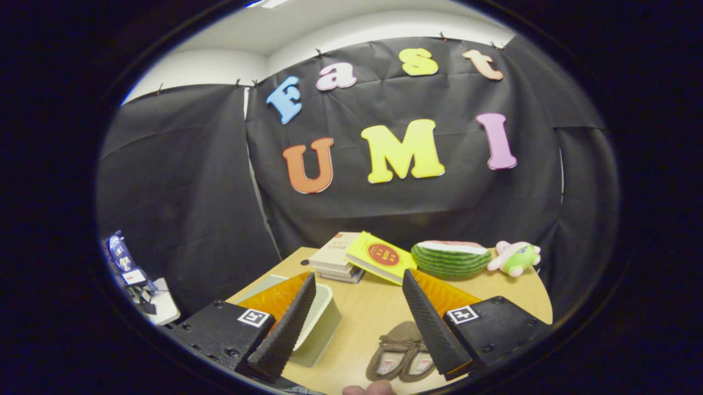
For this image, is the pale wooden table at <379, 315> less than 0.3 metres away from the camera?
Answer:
No
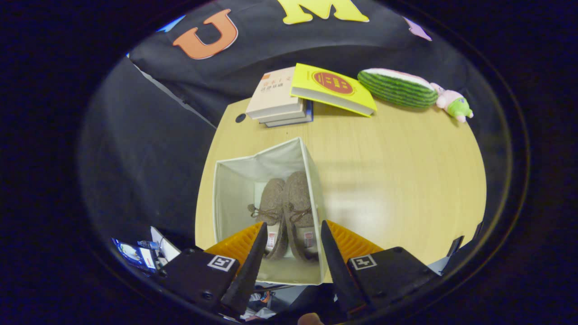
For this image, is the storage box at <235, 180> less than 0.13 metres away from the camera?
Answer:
No
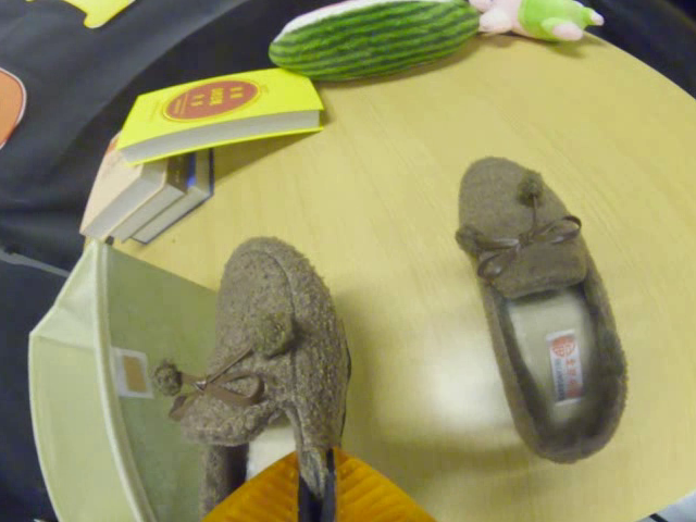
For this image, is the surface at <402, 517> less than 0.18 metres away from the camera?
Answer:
Yes
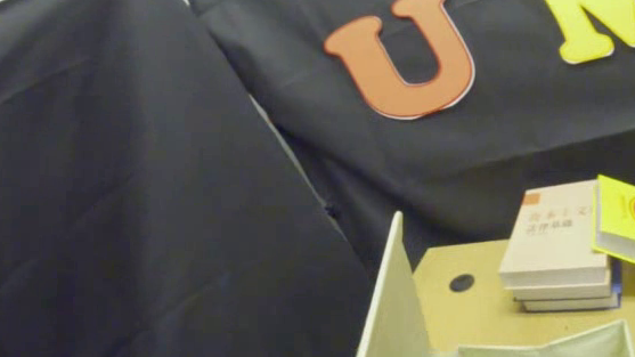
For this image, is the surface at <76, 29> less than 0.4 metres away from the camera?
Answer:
No
